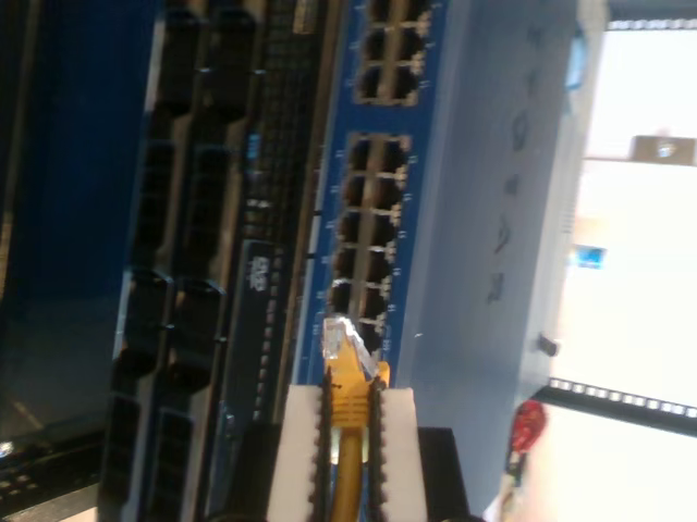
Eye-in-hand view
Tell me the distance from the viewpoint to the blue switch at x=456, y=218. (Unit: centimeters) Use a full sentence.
The blue switch at x=456, y=218 appears at a camera distance of 28.7 centimeters.
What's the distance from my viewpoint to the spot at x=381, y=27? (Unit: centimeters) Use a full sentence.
The camera sees the spot at x=381, y=27 at a depth of 25.6 centimeters.
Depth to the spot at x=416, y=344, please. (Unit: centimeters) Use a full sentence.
In camera coordinates, the spot at x=416, y=344 has a depth of 26.6 centimeters.
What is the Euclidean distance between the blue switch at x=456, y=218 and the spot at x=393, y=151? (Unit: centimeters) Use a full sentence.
The blue switch at x=456, y=218 and the spot at x=393, y=151 are 4.9 centimeters apart.
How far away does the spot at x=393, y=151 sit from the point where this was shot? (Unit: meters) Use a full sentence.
The depth of the spot at x=393, y=151 is 0.254 meters.
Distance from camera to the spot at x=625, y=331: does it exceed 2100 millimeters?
yes
